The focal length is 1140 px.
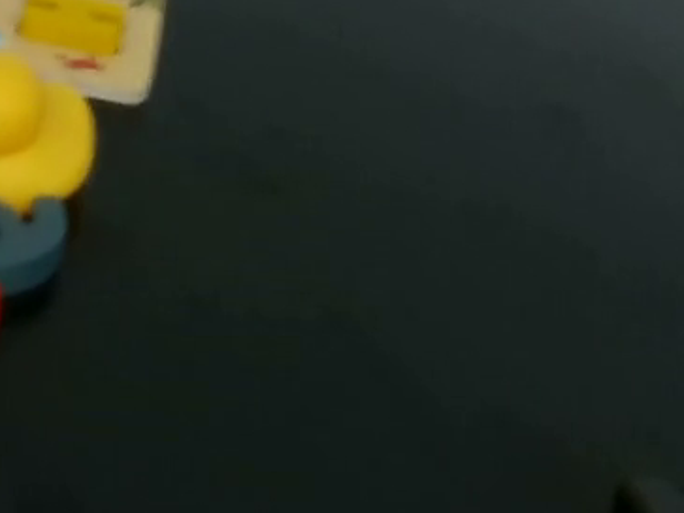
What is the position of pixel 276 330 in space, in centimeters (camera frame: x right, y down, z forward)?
(-1.6, 1.8, 27.2)

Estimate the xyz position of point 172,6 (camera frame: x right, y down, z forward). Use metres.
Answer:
(-0.055, -0.082, 0.367)

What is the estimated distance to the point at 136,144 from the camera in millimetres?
310

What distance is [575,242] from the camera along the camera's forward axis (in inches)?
13.14

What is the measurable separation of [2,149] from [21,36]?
0.246 ft

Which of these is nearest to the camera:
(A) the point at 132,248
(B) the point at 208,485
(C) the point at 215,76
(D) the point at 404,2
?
(B) the point at 208,485

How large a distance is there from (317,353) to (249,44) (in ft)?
0.429

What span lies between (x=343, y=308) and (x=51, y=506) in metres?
0.094

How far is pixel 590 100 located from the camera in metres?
0.396

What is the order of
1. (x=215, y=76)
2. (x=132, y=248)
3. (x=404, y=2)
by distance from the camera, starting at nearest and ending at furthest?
1. (x=132, y=248)
2. (x=215, y=76)
3. (x=404, y=2)

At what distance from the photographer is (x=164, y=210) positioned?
29.3 cm

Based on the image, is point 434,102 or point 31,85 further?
point 434,102

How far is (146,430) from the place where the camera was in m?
0.240

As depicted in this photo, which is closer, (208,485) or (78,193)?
(208,485)

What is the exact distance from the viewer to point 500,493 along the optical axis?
0.257m

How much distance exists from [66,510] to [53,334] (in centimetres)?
4.6

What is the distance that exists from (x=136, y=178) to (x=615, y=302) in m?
0.134

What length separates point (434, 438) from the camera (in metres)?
0.263

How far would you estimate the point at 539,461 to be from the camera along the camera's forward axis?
10.51 inches

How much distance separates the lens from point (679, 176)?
14.79 inches

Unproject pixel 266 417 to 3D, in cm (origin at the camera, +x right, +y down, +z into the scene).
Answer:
(-1.7, 3.6, 25.2)

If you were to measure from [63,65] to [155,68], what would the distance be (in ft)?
0.103
